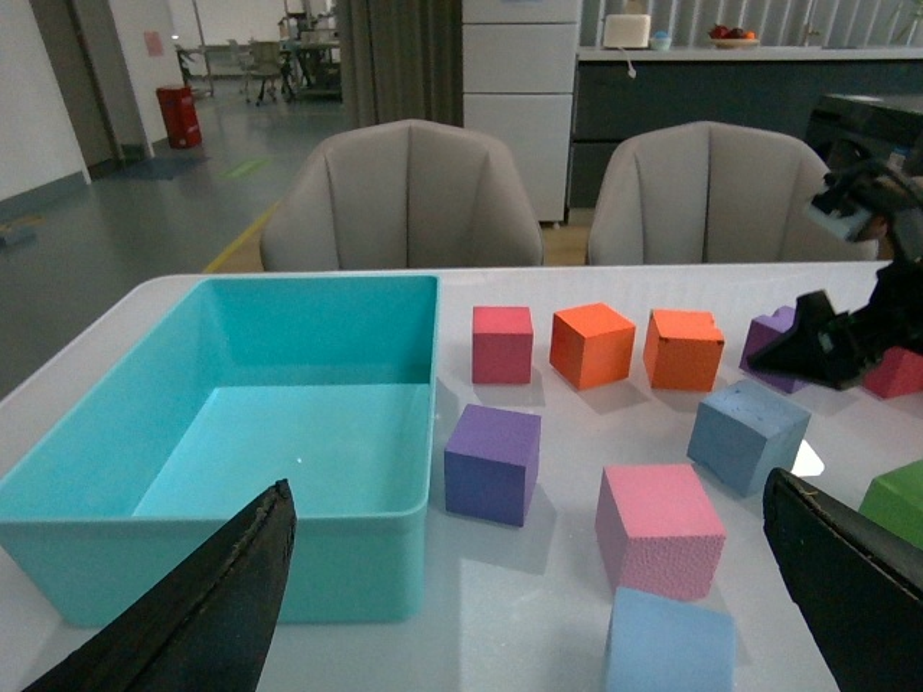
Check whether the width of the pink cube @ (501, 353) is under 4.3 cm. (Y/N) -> N
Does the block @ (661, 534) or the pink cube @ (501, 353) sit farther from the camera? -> The pink cube
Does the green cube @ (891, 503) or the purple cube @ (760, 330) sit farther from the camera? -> The purple cube
